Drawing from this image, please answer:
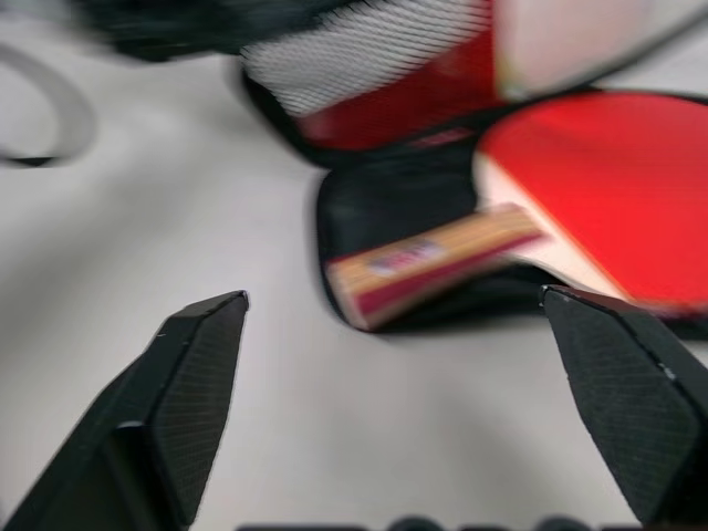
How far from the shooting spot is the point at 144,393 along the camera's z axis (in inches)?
2.45

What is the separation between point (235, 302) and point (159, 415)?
0.036 m

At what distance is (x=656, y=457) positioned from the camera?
0.213 feet

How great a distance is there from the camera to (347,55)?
0.244 m

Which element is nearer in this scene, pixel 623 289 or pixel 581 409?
pixel 581 409

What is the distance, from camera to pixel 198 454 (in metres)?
0.072

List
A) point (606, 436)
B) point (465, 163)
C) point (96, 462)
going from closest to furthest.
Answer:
point (96, 462) → point (606, 436) → point (465, 163)

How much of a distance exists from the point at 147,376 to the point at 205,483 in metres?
0.024

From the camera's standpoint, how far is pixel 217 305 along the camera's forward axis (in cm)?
8.7

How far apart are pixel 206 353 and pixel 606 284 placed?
174mm

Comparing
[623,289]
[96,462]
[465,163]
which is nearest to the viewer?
[96,462]

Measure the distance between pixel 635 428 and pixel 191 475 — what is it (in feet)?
0.237

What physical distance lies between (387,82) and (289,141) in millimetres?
80

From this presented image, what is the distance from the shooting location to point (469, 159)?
253mm

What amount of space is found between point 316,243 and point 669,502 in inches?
7.68

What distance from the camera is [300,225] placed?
0.262 m

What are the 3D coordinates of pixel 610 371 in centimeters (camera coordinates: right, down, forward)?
(4.7, 1.9, 7.6)

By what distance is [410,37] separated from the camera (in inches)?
9.36

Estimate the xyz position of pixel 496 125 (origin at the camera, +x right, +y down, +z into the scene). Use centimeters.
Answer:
(9.2, -8.6, 26.7)

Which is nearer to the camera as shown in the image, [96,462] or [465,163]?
[96,462]

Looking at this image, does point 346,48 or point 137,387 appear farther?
point 346,48

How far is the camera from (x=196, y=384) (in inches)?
2.85

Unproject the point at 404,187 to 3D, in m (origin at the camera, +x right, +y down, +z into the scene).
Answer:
(0.032, -0.043, 0.245)
